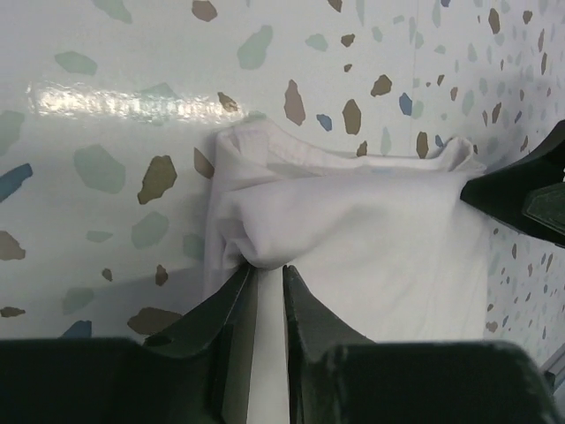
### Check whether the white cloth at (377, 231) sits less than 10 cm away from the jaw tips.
Yes

